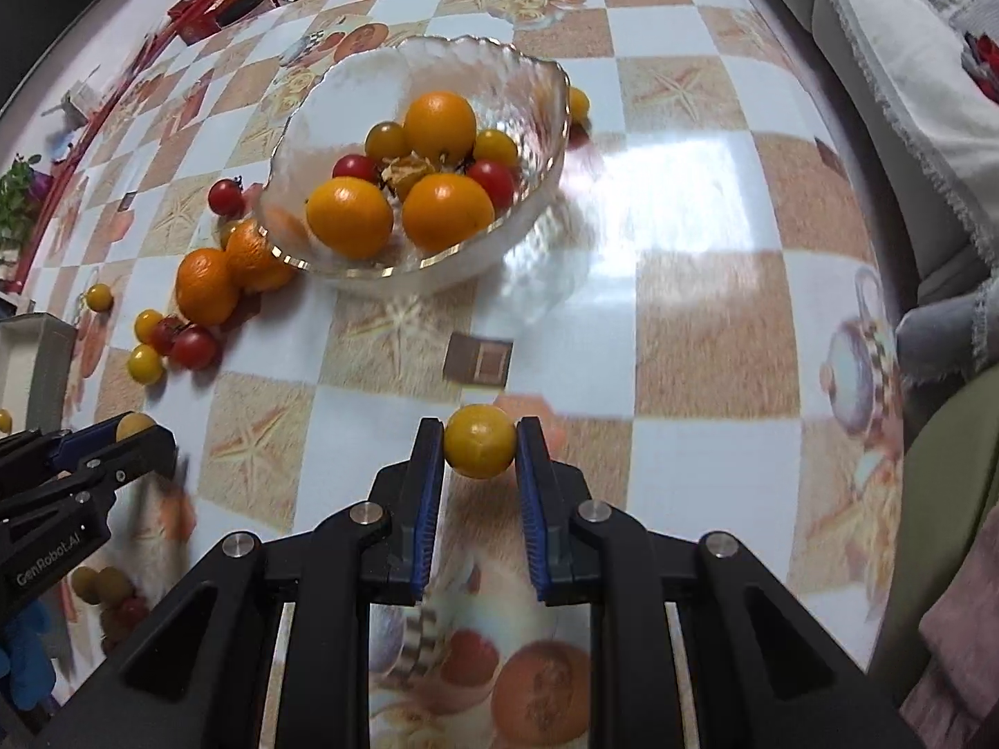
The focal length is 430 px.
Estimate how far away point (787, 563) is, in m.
0.102
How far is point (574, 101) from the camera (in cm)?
17.7
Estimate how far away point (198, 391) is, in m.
0.182
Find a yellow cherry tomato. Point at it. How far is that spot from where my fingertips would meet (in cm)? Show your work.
Where the fingertips would meet: at (480, 442), depth ≈ 12.9 cm
Yellow cherry tomato: at (480, 441), depth ≈ 10.9 cm
Ahead = object depth − fingertip depth = 10.9 − 12.9 = -2.0 cm
Right of the fingertips ≈ 0.0 cm
Down from the fingertips ≈ -0.6 cm
Distance = √(ahead² + right² + down²) = √((-2.0)² + 0.0² + (-0.6)²) = 2.1 cm
